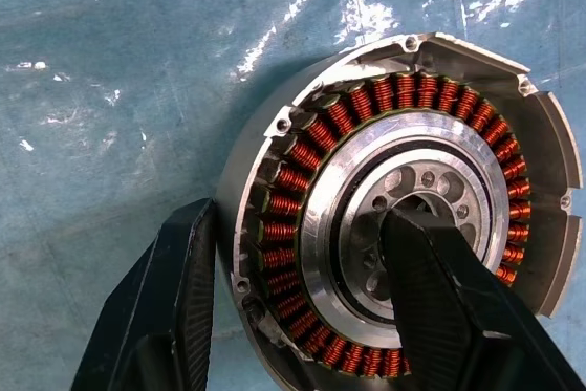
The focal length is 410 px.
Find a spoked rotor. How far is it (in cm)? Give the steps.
Position in the image: (345, 147)
Endpoints: (269, 309), (499, 114)
Size in the image = sqrt((499 - 269)^2 + (309 - 114)^2) = 302 px
Real size ≈ 7.6 cm
Distance from the camera = focal length * real size / size in the image = 410 * 7.6 / 302 = 10.3 cm
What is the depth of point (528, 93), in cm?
10.6
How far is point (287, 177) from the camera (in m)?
0.09
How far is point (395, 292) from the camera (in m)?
0.09
